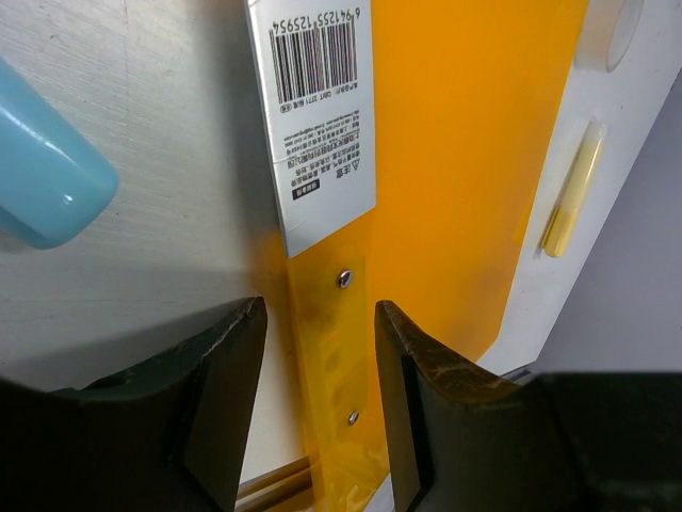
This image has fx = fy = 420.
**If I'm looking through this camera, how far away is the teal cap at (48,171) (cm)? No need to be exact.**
8 centimeters

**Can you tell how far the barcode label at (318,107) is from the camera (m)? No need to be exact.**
0.11 meters

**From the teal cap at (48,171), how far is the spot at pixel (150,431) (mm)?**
51 millimeters

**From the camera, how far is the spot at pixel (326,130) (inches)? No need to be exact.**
5 inches

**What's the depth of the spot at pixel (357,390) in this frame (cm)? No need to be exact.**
20 centimeters

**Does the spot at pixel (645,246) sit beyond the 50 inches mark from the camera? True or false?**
false

